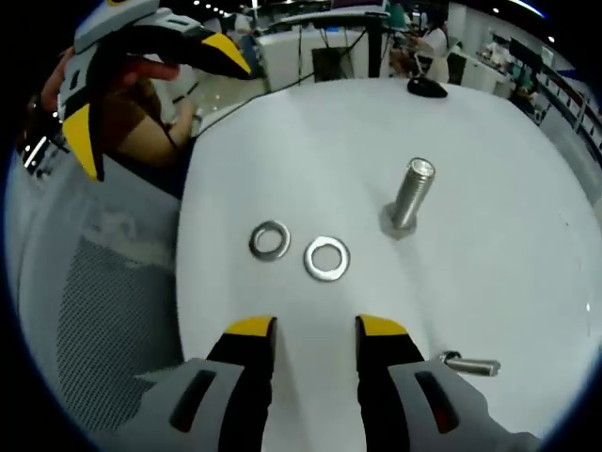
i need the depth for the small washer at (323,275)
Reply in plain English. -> Relative to the camera, the small washer at (323,275) sits at a depth of 14.5cm.
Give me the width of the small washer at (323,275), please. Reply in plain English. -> The small washer at (323,275) has a width of 3.5cm.
